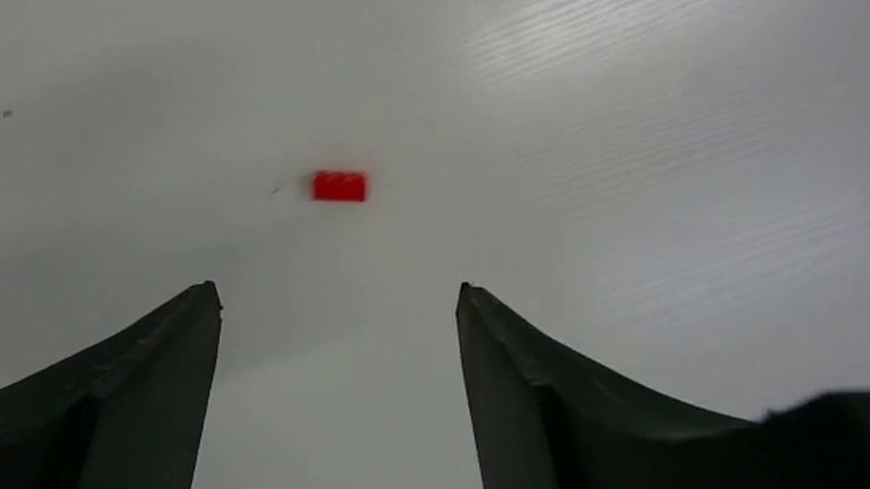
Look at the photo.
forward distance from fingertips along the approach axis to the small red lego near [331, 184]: 0.110 m
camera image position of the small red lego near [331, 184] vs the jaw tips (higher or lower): higher
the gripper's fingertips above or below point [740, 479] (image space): above
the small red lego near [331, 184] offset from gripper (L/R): left by 0.007 m
